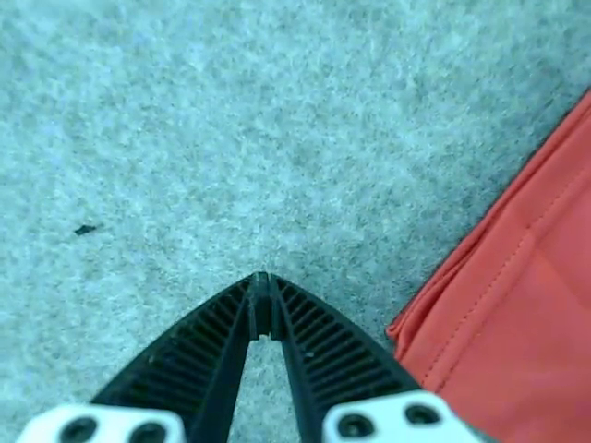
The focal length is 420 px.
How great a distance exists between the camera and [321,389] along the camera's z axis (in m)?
0.084

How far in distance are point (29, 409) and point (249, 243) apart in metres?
0.098

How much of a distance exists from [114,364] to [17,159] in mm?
72

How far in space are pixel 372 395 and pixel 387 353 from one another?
0.039 feet

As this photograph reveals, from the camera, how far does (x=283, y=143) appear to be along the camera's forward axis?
4.87 inches

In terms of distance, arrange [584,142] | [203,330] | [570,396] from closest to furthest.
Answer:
[203,330], [584,142], [570,396]

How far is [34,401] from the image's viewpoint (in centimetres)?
14.5

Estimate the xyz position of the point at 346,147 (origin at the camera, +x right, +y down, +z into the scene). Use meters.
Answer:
(0.018, -0.021, 0.124)

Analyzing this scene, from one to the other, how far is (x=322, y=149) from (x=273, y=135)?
15 millimetres

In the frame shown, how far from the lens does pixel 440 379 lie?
0.139 meters

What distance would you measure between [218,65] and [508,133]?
8.6cm

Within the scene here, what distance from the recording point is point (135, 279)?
13.4 centimetres

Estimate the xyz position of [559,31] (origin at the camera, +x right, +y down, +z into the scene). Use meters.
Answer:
(0.077, -0.052, 0.117)

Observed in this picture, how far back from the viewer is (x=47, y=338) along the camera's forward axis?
0.139 metres

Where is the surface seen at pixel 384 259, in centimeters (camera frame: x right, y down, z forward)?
(3.2, 1.4, 13.3)

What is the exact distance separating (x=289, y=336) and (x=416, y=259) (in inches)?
2.15

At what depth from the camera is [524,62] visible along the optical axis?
0.119 meters

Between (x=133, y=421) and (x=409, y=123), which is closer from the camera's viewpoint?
(x=133, y=421)

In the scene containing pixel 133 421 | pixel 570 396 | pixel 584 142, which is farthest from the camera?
pixel 570 396

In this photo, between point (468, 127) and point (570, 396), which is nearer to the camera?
point (468, 127)

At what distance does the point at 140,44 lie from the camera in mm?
116

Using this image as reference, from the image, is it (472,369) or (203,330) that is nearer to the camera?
(203,330)

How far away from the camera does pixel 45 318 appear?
0.137 m
